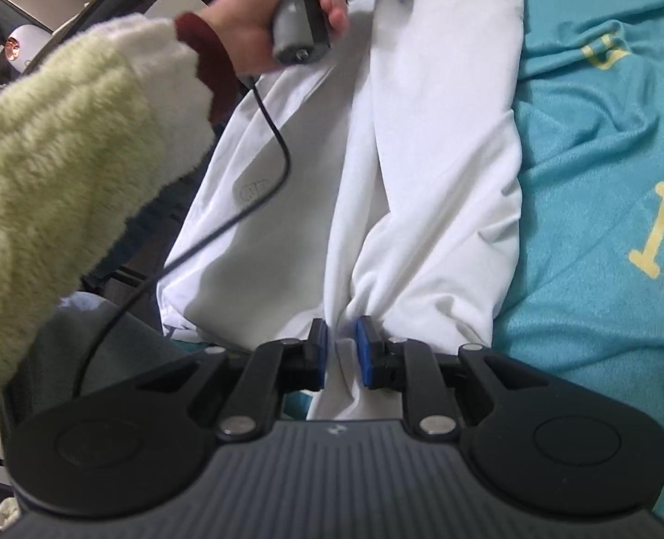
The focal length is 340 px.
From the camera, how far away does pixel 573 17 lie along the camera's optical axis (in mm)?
151

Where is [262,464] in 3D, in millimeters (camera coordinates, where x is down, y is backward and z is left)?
(32, -48, 11)

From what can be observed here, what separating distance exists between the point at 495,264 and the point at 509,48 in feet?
0.51

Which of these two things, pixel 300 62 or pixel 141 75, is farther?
pixel 300 62

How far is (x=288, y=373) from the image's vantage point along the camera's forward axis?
0.10 metres

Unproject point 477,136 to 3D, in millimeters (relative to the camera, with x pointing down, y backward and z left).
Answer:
(-65, -150, -73)

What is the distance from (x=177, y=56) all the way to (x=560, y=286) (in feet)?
0.77

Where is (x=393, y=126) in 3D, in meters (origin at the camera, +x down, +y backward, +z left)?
(-0.086, -0.192, -0.037)

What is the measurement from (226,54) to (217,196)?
156 millimetres

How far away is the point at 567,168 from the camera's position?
13.2 centimetres

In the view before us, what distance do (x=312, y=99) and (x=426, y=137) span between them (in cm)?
15.0

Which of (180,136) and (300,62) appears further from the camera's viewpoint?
(300,62)

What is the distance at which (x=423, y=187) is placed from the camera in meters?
0.17

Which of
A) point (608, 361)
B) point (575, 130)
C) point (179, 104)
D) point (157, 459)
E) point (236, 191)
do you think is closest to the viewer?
point (157, 459)

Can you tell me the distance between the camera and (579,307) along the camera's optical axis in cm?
11.3

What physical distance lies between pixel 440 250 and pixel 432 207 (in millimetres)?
18

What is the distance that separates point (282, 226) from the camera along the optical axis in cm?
25.9

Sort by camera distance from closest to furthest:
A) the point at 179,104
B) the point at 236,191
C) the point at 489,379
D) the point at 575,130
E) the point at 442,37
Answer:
1. the point at 489,379
2. the point at 575,130
3. the point at 179,104
4. the point at 442,37
5. the point at 236,191

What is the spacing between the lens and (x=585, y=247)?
121mm

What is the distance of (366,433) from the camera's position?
0.183ft

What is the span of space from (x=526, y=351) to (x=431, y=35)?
8.77 inches

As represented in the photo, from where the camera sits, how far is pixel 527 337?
0.404 ft
